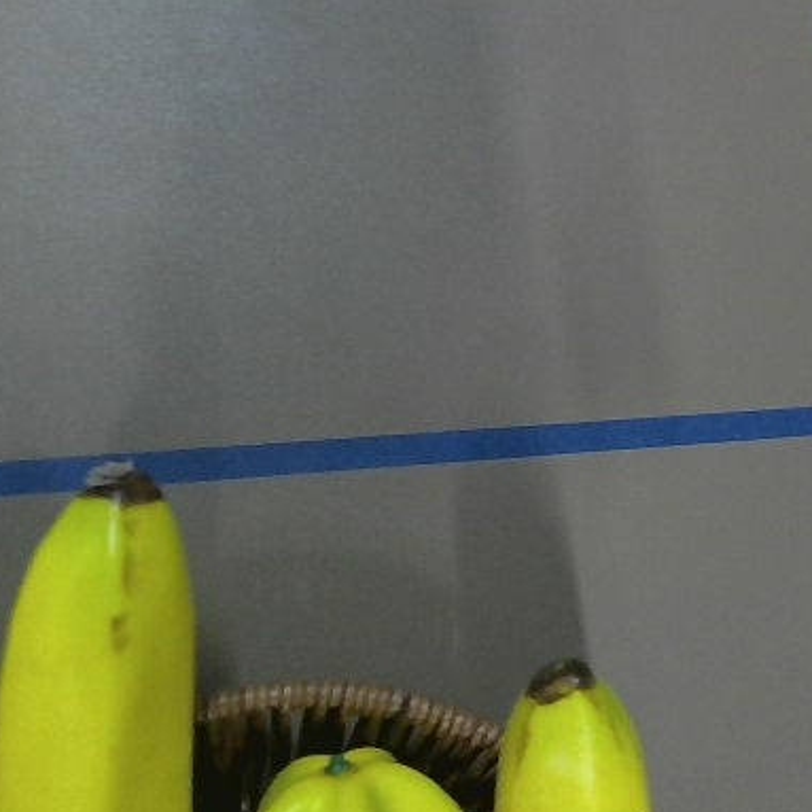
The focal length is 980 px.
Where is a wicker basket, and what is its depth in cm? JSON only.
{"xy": [255, 730], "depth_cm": 25.1}
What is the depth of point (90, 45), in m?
0.32
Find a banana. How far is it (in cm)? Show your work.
Location: (571, 796)
Opposite edges: (499, 758), (643, 758)
Size in pixels = 643 - 499 = 144 px
Real size ≈ 3.2 cm
Distance = focal length · real size / size in pixels = 980 · 3.2 / 144 = 21.8 cm
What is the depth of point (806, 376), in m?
0.35
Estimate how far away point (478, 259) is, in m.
0.33
